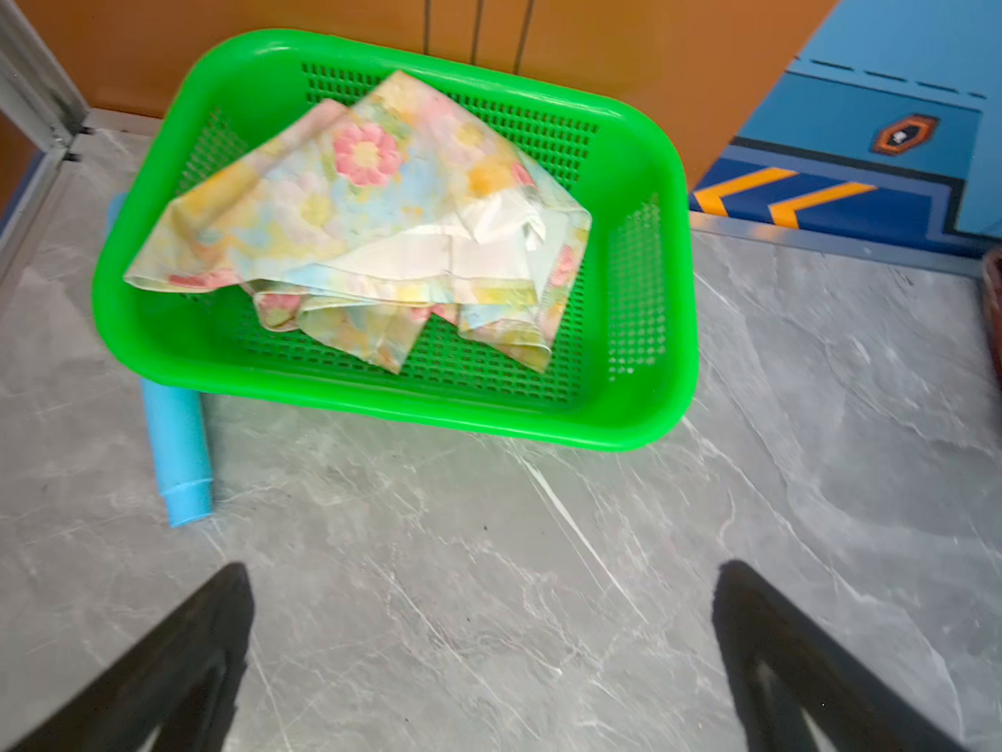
> With y growing downward, would a filter keeping objects whose y is greater than the y of the crumpled floral skirt near (367, 216) keep the light blue tube near (179, 452)?
yes
> Reading the scene left to right like a line of text, which comes first, the crumpled floral skirt near (367, 216) or the light blue tube near (179, 452)?
the light blue tube
> If the picture were rotated 90 degrees clockwise, would the crumpled floral skirt near (367, 216) appear below or above the light blue tube near (179, 452)?
below
